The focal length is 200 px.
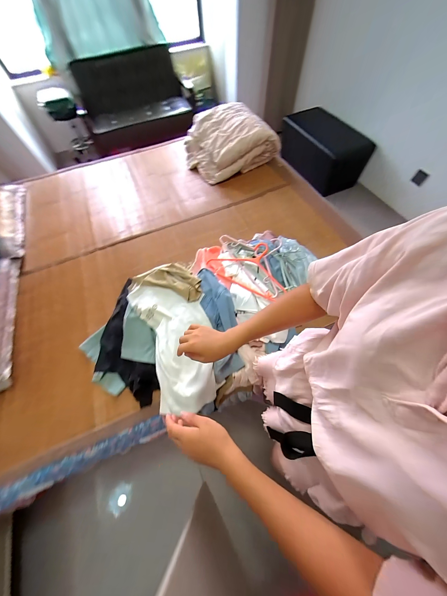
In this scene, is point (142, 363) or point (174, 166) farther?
point (174, 166)

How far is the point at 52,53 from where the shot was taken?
147.1 cm

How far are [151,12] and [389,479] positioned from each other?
2308 mm

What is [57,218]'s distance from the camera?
3.732 ft

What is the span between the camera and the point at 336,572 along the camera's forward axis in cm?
22.5

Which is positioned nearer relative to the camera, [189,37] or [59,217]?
[59,217]

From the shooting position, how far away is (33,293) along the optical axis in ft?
3.142

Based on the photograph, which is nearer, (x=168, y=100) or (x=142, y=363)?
(x=142, y=363)

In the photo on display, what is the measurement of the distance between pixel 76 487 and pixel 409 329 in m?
1.709

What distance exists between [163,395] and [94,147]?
96.19 inches

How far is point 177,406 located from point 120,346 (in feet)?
1.100

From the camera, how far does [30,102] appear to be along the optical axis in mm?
1601

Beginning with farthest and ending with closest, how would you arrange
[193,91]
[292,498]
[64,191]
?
[193,91] → [64,191] → [292,498]

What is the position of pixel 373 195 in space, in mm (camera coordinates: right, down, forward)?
(1428, -976, 1945)

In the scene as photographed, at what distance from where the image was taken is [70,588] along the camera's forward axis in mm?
819

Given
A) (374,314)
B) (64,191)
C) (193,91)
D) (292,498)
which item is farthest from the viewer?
(193,91)

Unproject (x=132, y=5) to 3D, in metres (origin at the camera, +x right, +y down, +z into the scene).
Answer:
(-0.565, -1.814, 1.243)

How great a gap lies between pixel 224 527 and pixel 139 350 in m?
0.805

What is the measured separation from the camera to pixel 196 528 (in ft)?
2.541

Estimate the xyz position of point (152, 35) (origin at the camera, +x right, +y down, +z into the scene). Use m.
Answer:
(-0.506, -1.855, 1.419)

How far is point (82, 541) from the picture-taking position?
0.947m

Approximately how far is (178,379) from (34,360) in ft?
2.085

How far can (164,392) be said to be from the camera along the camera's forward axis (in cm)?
70.8
